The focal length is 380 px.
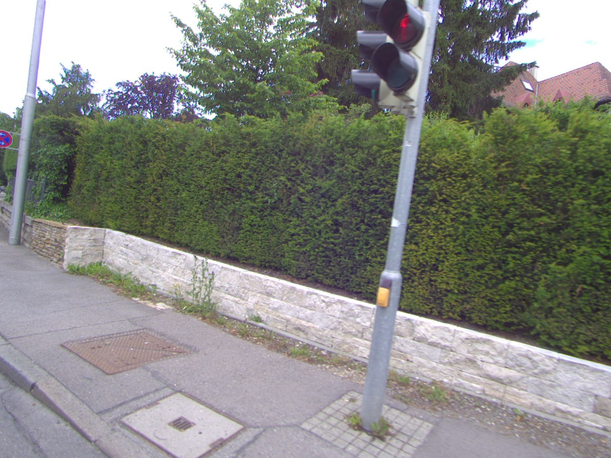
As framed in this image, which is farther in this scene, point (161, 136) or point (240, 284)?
point (161, 136)

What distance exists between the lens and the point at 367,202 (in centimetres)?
483

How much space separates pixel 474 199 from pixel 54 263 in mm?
8270

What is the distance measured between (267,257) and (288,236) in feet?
1.64

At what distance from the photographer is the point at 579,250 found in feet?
11.4

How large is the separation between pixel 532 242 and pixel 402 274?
6.63 ft

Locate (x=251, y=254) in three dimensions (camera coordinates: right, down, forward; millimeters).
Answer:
(-828, 386, 5832)

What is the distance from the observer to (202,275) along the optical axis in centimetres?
595

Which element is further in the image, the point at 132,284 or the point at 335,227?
the point at 132,284

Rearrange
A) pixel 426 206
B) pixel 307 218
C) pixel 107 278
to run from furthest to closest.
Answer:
pixel 107 278
pixel 307 218
pixel 426 206

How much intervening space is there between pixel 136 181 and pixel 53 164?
324 cm

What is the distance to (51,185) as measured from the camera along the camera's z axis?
9.71m

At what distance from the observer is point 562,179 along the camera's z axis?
3.65 m

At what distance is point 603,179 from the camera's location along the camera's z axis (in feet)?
11.6

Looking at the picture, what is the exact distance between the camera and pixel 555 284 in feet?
11.6

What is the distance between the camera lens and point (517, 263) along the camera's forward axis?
12.5 feet

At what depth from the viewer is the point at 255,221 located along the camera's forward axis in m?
5.81

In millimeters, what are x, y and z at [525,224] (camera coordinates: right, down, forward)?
(2288, -45, 3825)

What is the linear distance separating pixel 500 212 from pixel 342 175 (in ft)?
6.55

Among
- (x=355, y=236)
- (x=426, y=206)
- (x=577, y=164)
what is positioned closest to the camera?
(x=577, y=164)

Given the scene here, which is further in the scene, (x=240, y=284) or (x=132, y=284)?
(x=132, y=284)

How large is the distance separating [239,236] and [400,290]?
3792mm

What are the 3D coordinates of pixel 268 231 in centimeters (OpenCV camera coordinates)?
(-55, 4, 569)
